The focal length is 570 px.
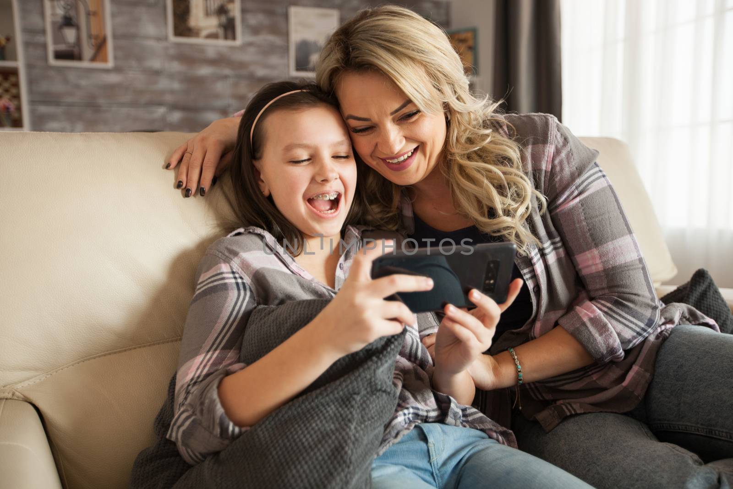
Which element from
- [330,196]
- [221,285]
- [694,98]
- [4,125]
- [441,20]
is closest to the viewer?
[221,285]

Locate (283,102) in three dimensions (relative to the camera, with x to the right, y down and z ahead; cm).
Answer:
(-17, -30, 120)

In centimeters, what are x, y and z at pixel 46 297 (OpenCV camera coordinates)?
(-58, 10, 104)

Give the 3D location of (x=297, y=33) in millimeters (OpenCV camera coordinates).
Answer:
(-490, -1496, 4070)

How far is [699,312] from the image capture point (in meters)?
1.30

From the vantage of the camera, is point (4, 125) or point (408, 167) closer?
point (408, 167)

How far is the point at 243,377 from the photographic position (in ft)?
2.80

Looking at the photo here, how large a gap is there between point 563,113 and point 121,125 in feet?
9.09

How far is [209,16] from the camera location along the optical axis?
382cm

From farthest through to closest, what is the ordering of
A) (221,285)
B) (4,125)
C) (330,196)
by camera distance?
(4,125) > (330,196) > (221,285)

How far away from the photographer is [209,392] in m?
0.86

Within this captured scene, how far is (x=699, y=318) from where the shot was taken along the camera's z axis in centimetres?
127

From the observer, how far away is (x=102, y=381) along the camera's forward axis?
107cm

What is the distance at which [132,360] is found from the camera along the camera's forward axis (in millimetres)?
1107

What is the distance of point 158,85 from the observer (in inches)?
149

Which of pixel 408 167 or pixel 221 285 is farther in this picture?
pixel 408 167

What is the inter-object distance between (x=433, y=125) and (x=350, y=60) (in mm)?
218

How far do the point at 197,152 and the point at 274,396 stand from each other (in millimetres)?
634

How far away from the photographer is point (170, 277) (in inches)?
45.5

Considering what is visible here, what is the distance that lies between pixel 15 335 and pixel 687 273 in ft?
8.89

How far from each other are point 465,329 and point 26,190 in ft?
2.76

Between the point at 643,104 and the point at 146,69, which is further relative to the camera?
the point at 146,69

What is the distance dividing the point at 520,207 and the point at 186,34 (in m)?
3.31
